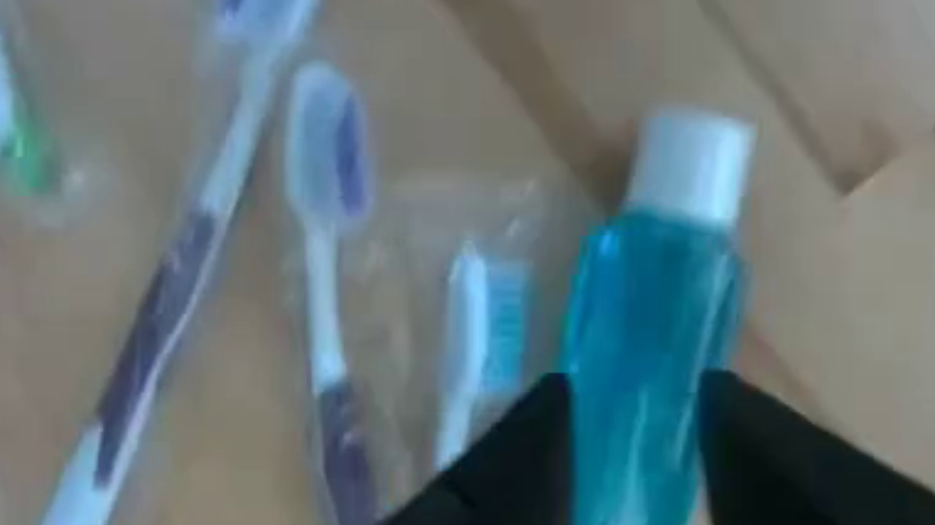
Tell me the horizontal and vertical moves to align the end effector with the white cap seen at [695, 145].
right 1.2 centimeters and up 2.5 centimeters
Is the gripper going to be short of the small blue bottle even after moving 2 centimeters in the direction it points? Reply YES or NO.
YES
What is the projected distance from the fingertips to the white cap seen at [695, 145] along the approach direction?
5.8 centimeters
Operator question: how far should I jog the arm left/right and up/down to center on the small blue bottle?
right 0.5 centimeters and up 0.3 centimeters
